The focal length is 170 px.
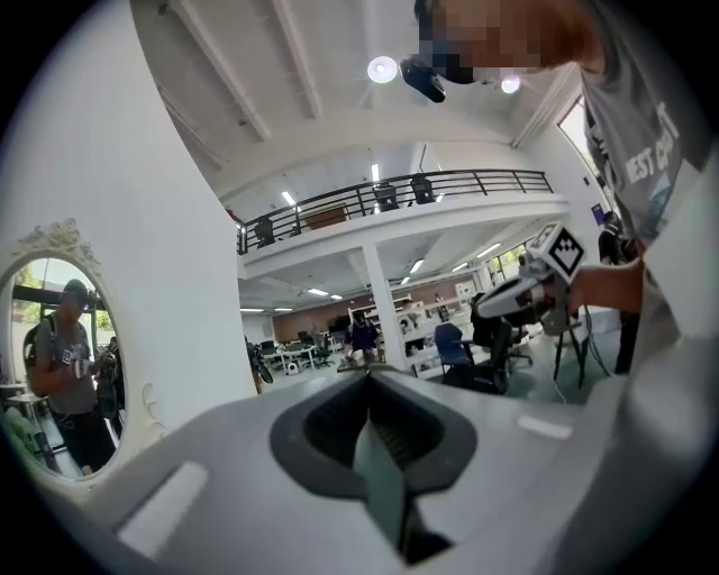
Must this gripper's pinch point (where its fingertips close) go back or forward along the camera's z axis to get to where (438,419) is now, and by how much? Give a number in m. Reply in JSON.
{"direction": "back", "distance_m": 0.056}

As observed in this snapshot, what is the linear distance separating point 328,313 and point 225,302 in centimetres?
533.7

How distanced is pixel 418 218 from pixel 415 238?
37.6 centimetres

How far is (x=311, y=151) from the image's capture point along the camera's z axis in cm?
334.4

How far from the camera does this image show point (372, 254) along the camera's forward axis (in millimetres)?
2792

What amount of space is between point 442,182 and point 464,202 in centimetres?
81.9

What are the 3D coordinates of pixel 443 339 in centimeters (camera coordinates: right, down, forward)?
(115.5, 74.3, 229.4)

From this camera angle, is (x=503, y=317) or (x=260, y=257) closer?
(x=503, y=317)

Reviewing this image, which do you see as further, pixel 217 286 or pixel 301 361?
pixel 301 361

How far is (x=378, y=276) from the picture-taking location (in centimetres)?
273.8

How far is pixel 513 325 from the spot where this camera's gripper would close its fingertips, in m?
0.252

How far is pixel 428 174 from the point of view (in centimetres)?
306.9

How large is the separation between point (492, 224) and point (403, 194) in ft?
6.332

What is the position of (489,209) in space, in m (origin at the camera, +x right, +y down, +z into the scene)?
(2.464, -1.572, 2.715)

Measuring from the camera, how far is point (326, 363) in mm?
5445

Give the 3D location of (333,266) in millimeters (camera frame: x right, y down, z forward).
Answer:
(-731, -529, 3948)

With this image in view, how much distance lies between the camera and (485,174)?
9.733 ft

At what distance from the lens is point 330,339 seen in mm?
5828

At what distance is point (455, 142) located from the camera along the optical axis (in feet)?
11.057

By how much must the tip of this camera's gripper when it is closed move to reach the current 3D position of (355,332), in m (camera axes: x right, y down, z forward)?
(-0.137, 0.622, 2.435)

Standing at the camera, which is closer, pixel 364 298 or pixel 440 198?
pixel 440 198

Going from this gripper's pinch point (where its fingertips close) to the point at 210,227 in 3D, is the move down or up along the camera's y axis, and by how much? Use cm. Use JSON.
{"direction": "up", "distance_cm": 41.2}

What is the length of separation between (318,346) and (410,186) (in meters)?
5.494

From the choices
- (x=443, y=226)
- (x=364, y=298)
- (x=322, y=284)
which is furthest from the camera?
(x=364, y=298)

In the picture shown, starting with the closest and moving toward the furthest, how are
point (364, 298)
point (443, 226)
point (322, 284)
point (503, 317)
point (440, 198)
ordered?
point (503, 317)
point (443, 226)
point (440, 198)
point (322, 284)
point (364, 298)

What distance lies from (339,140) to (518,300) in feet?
15.870

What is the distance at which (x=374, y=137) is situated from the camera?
3307 millimetres
